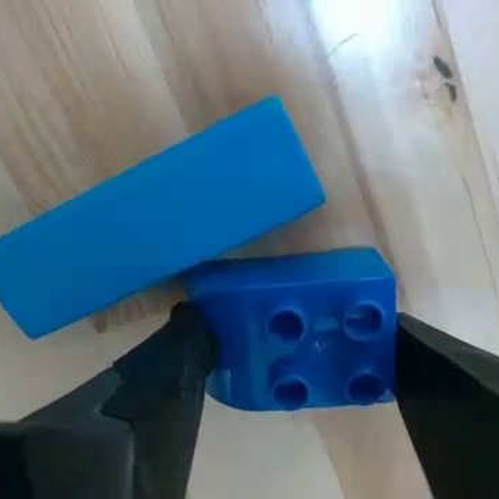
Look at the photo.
the long blue bar depth: 3.4 in.
the small blue four-stud block width estimate: 1.5 in.
the small blue four-stud block z distance from camera: 3.7 in.
the small blue four-stud block at pixel column 298, row 347 → the long blue bar at pixel column 146, row 236 length: 1.5 in.
